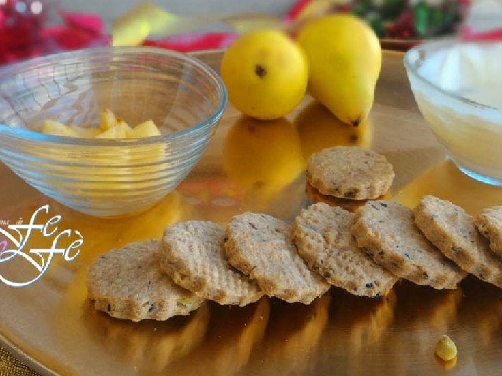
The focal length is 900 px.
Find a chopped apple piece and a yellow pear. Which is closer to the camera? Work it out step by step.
Chopped apple piece: at (58, 129), depth: about 44.9 cm
Yellow pear: at (342, 64), depth: about 51.7 cm
Comparison: 44.9 < 51.7
Answer: chopped apple piece
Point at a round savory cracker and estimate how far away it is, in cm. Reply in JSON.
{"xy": [137, 285], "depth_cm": 38.2}
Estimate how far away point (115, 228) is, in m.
0.438
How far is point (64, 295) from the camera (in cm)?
40.0
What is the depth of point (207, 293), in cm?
37.4
